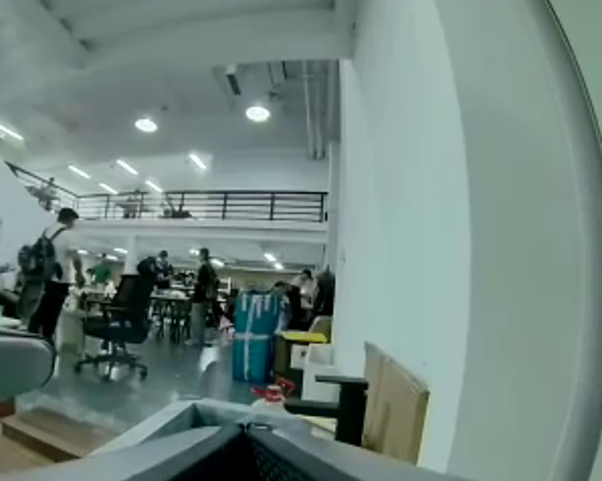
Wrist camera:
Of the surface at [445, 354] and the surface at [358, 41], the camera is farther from the surface at [358, 41].
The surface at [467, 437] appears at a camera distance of 1.0 ft.
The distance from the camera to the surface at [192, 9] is 5.5 ft.
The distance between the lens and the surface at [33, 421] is 4.0 ft.
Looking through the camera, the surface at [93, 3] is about 4.8 ft away.
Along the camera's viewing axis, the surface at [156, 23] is 5.7 ft out.
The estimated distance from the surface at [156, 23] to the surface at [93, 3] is 1.5 ft.
